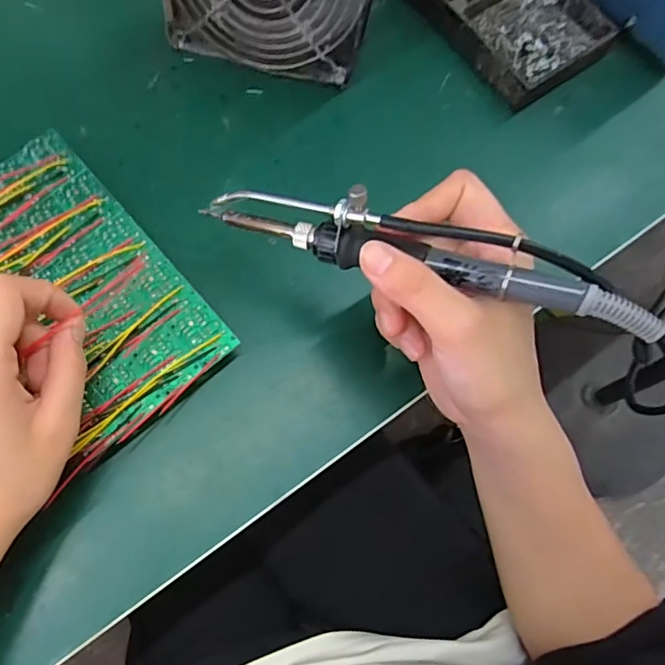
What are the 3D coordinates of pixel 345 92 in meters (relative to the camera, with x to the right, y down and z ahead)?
(0.001, -0.145, 0.377)

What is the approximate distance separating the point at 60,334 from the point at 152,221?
115 millimetres

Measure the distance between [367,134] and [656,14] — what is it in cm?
18.5

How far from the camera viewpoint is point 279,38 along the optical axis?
1.152ft

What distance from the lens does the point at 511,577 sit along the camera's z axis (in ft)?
1.11

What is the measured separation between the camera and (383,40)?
1.302ft

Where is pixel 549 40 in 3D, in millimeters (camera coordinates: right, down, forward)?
(127, -175, 409)

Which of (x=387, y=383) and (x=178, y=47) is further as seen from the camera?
(x=178, y=47)

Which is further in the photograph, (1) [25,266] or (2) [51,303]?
(1) [25,266]

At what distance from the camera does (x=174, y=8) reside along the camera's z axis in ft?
1.14

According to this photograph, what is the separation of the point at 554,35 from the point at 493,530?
1.038 ft

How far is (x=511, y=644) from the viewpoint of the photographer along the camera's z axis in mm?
354

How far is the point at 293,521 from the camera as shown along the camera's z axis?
39.9 cm

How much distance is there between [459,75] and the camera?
1.297 feet

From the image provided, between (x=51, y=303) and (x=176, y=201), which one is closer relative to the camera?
(x=51, y=303)

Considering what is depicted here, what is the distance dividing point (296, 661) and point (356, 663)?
0.04 metres

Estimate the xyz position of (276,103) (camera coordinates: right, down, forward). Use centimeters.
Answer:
(-4.1, -13.8, 36.5)

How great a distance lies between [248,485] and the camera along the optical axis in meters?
0.27

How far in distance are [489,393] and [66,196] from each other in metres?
0.25

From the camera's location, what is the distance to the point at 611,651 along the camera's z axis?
0.30 m

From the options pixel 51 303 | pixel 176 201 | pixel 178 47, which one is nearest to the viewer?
pixel 51 303

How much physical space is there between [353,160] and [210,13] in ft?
0.39

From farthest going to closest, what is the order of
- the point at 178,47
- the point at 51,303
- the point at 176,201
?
the point at 178,47
the point at 176,201
the point at 51,303
